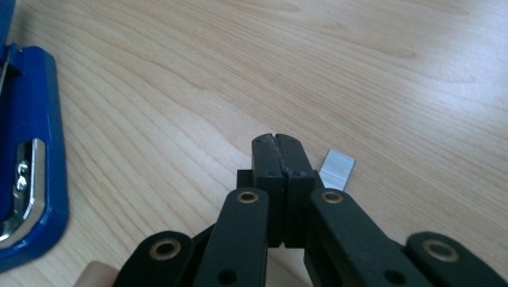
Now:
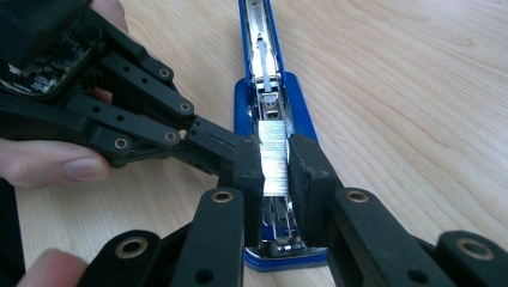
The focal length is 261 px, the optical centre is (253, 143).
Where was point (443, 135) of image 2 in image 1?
[202, 78]
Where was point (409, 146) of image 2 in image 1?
[165, 97]
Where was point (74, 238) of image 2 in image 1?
out of view
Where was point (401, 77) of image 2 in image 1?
[171, 30]
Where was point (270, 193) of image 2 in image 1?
out of view
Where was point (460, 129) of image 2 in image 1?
[220, 68]
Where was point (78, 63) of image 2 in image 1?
moved
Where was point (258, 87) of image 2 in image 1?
out of view
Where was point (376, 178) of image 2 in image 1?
[123, 139]
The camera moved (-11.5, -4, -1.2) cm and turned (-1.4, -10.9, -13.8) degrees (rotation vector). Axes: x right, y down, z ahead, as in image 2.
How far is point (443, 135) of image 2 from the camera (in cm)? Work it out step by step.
Match in image 1: (202, 78)
Lens distortion: small
Corrected for the turn = (202, 78) rotated by (1.4, 10.9, 13.8) degrees = (269, 68)
Shift in x = 269 - 443 = -174 px
Pixels from centre = 269 - 253 = 16 px
Depth = (focal length · move right - pixels from centre · move ahead) / shift = (261 · (-11.5) - 16 · (-1.2)) / (-174) = (-3001.5 - (-19.2)) / (-174) = -2982.3 / (-174) = 17.1 cm
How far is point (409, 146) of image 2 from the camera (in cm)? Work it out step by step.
Match in image 1: (165, 97)
Lens distortion: small
Corrected for the turn = (165, 97) rotated by (1.4, 10.9, 13.8) degrees = (230, 79)
Shift in x = 230 - 409 = -179 px
Pixels from centre = 230 - 253 = -23 px
Depth = (focal length · move right - pixels from centre · move ahead) / shift = (261 · (-11.5) - (-23) · (-1.2)) / (-179) = (-3001.5 - 27.6) / (-179) = -3029.1 / (-179) = 16.9 cm
